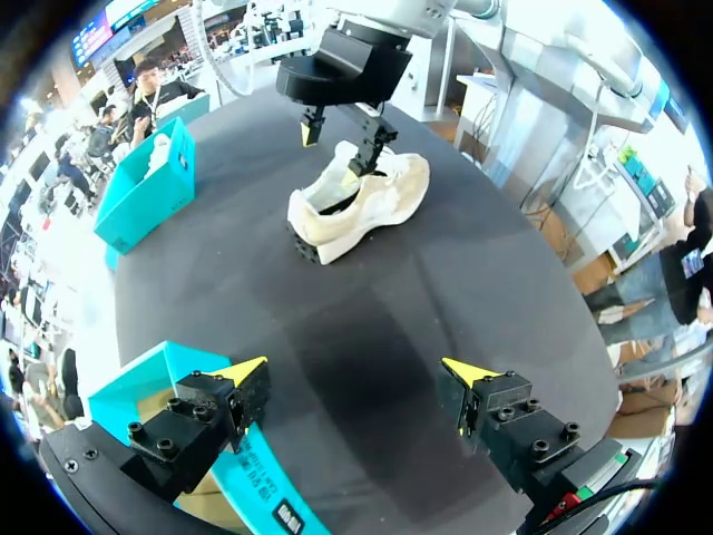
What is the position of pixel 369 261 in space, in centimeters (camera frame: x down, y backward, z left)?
(-1.9, -38.1, -2.4)

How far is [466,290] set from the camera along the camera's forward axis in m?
0.353

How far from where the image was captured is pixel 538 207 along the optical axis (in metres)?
0.741

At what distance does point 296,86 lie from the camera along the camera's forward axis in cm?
13.5

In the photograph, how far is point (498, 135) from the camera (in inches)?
24.61

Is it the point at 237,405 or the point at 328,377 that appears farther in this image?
the point at 328,377

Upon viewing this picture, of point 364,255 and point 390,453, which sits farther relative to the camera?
point 364,255

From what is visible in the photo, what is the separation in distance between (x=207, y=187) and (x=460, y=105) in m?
2.516

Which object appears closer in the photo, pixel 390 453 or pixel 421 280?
pixel 390 453

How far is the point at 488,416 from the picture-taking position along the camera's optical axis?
0.059m

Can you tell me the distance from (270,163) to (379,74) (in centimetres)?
43.4

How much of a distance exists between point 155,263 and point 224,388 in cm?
54.9

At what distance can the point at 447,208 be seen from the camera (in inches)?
16.57

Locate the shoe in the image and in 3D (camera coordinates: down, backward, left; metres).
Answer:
(357, 206), at (-0.096, -0.331, -0.004)

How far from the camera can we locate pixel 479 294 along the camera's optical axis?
34.8cm

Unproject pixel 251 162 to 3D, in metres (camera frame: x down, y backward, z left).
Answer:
(-0.284, -0.515, 0.265)

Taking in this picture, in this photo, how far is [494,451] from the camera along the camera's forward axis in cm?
4.9

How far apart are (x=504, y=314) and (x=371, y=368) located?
0.234 m
